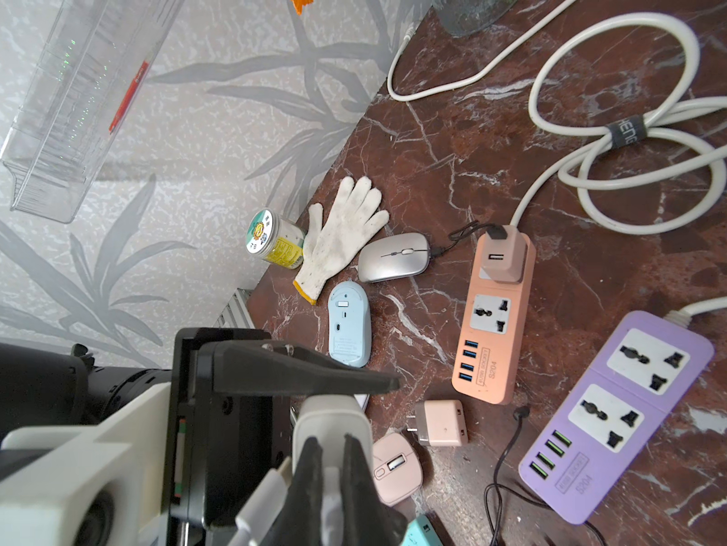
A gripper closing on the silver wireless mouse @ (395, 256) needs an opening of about 5.6 cm.
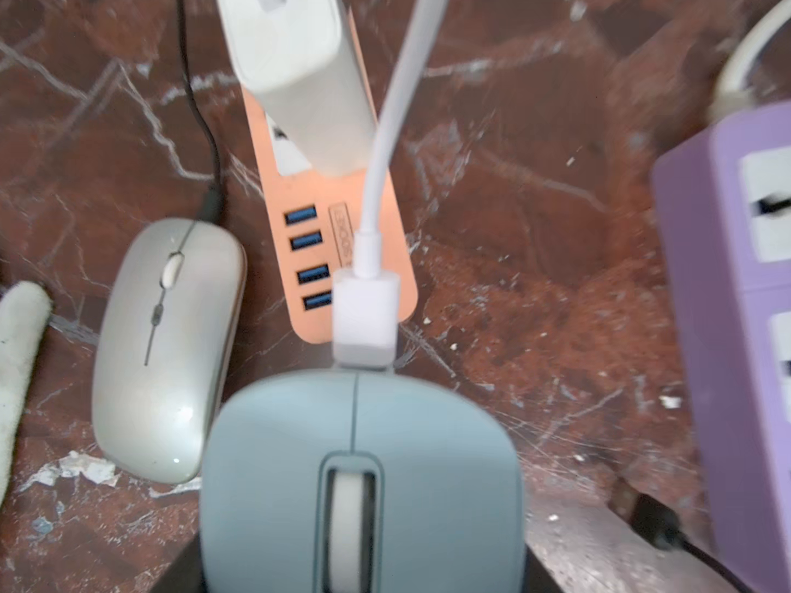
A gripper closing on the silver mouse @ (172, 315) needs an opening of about 5.7 cm.
